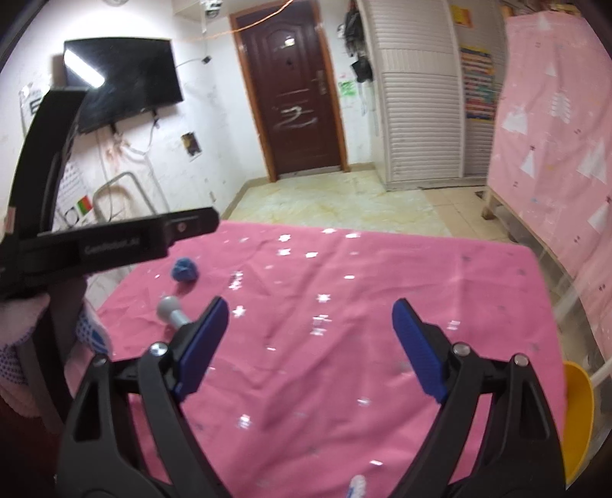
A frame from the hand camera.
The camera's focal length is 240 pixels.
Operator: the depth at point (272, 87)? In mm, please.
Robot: Approx. 2010mm
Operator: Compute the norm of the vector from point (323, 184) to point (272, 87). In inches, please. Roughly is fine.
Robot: Approx. 46in
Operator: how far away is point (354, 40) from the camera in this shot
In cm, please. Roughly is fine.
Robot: Approx. 130cm
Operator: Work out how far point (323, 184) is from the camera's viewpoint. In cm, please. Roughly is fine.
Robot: Approx. 228cm
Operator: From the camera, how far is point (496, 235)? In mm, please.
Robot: Approx. 1220mm
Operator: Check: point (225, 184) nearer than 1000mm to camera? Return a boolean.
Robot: False
